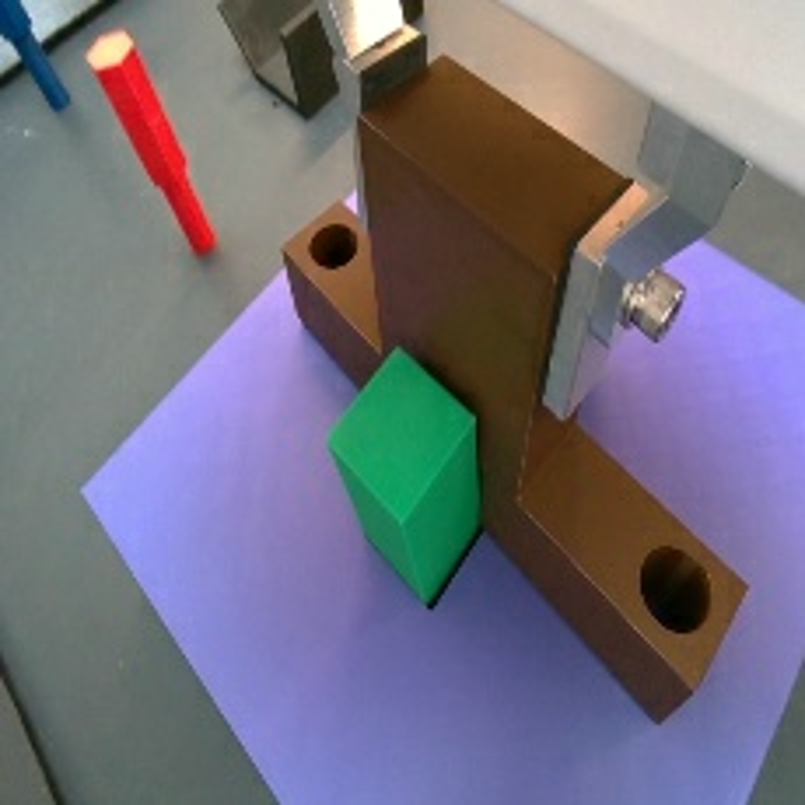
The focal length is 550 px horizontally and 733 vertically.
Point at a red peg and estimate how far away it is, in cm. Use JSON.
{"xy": [117, 61], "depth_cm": 25.4}
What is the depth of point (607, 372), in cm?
21.7
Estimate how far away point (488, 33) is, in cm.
40.1
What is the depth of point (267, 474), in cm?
21.2
